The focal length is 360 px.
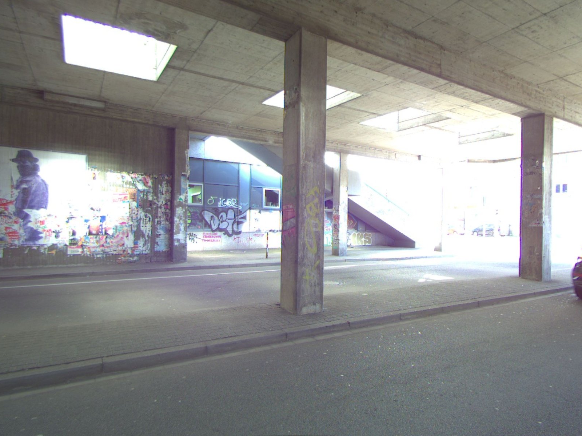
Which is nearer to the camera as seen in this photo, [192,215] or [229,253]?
[229,253]

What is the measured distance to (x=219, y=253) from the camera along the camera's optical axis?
14.6 m

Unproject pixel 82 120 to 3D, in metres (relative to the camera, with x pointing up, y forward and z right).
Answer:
(2.87, 11.11, -6.40)

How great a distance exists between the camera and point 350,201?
1906 cm

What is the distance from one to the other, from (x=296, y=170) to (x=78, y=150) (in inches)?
349

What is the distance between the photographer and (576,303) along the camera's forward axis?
6.55m

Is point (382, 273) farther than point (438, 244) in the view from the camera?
No

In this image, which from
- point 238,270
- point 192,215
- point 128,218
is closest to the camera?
point 238,270

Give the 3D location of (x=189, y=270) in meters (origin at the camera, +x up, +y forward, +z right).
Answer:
(-1.51, 10.73, -3.02)

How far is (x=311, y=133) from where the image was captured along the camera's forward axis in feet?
17.5

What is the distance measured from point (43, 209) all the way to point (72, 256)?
1536 mm

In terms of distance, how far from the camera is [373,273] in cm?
1026

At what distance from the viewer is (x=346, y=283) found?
842cm

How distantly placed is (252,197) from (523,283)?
12361 mm

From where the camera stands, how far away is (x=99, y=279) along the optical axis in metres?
8.69

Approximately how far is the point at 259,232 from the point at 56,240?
8.99 metres

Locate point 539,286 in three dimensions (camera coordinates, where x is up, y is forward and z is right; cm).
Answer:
(-143, 770, 541)

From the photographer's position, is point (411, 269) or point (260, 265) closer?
point (411, 269)

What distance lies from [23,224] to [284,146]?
9.08 metres

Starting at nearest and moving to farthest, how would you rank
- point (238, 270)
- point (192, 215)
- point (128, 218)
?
point (238, 270)
point (128, 218)
point (192, 215)

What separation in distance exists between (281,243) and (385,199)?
15273 millimetres

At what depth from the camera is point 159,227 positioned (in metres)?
12.3

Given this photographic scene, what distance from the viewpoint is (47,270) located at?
9733mm
